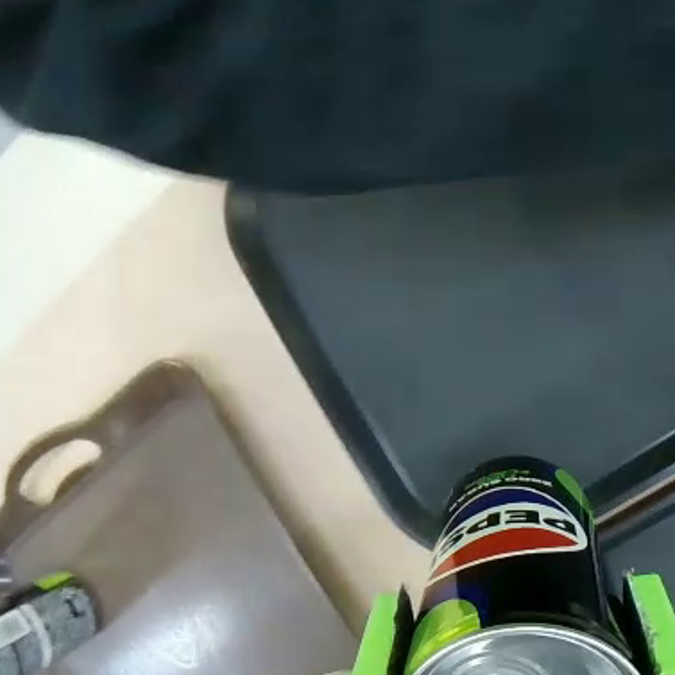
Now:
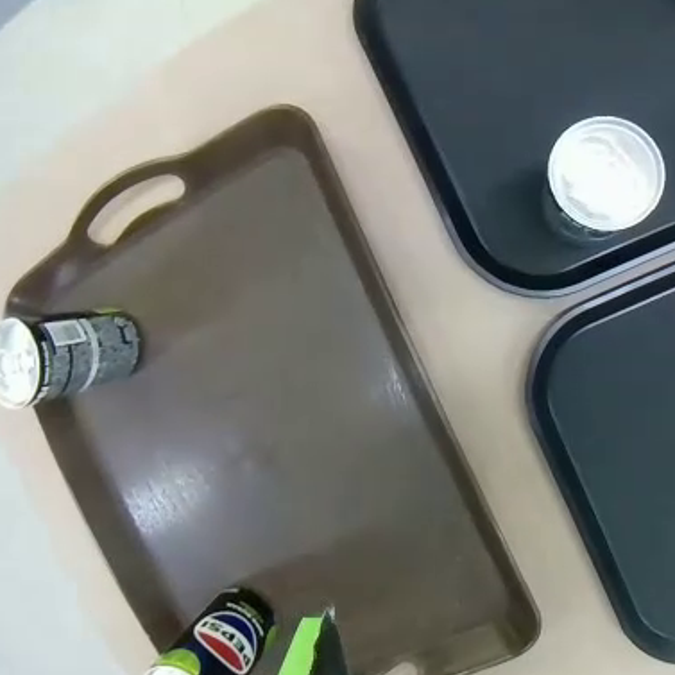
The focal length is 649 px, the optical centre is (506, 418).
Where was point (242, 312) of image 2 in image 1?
[182, 581]
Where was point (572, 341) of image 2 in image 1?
hidden
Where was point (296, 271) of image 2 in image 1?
[225, 539]
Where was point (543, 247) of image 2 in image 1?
hidden
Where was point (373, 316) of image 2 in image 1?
[313, 587]
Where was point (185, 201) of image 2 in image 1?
[103, 461]
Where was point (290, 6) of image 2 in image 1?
[168, 220]
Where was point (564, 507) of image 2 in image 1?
out of view
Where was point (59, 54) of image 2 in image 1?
out of view
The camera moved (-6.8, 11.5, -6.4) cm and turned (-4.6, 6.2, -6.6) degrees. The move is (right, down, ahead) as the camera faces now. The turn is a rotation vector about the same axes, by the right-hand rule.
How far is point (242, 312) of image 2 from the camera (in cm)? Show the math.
Same point in image 1: (182, 581)
Lens distortion: too large to triangulate
Depth ≈ 39.7 cm
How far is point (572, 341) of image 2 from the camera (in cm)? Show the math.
Same point in image 1: hidden, so can't triangulate
Depth ≈ 39.7 cm
